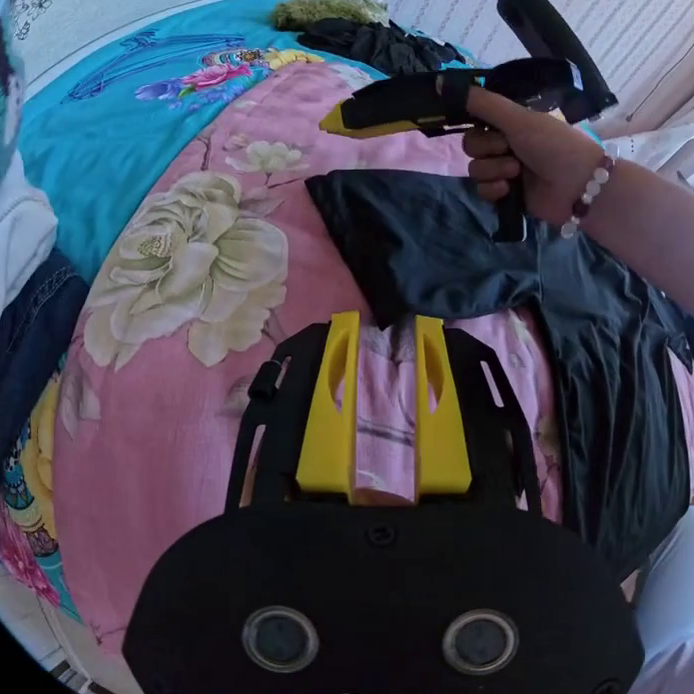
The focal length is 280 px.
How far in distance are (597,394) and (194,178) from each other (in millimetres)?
507

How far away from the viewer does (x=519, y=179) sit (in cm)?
14.2

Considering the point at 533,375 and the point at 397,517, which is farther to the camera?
the point at 533,375

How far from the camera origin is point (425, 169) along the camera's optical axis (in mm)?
302

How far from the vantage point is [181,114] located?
0.861 feet

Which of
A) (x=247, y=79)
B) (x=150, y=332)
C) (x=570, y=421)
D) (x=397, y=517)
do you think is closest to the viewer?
(x=397, y=517)

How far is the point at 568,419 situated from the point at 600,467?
7.8 centimetres

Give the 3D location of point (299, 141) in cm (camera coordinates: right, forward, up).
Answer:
(-6.5, 27.2, 23.6)

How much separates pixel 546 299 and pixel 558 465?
0.636ft

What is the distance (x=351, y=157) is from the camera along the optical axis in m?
0.279

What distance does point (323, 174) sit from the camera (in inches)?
10.28

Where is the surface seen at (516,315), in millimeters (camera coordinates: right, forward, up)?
(178, 258, 31)

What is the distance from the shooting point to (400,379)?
207 millimetres

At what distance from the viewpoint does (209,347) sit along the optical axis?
0.588ft

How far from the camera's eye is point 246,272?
20.9 centimetres

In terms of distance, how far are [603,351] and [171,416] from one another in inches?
18.43

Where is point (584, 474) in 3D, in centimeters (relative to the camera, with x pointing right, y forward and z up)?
(24.1, 21.2, -14.6)

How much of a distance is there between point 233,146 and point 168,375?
0.835ft

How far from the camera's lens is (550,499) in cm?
19.8

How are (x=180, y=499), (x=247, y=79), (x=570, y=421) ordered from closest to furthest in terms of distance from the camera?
(x=180, y=499) → (x=570, y=421) → (x=247, y=79)

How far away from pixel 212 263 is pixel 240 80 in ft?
1.281

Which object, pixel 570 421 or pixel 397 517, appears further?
pixel 570 421
